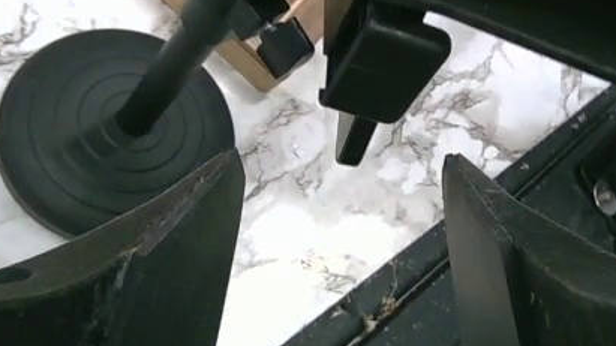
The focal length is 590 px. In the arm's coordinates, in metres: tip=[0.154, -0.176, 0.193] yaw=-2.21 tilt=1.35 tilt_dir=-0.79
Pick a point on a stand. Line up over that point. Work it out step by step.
Stand: at (111, 113)
Where the gripper would land: (145, 262)
Error right in the picture ≈ -0.031 m
Error up in the picture ≈ 0.065 m
Picture right, in the arm's axes = (cos(yaw), sin(yaw)) = (cos(-2.21), sin(-2.21)) = (-0.597, -0.803)
Picture up, in the arm's axes = (-sin(yaw), cos(yaw)) = (0.803, -0.597)
Move = error right × picture right + error up × picture up = -0.031 × (-0.597, -0.803) + 0.065 × (0.803, -0.597) = (0.071, -0.014) m
New position = tip + move = (0.154, -0.176) + (0.071, -0.014) = (0.225, -0.190) m
Length of the move = √(0.071² + (-0.014)²) = 0.072 m
Lined up already (within 0.02 m)? 0.072 ≥ 0.02, so no
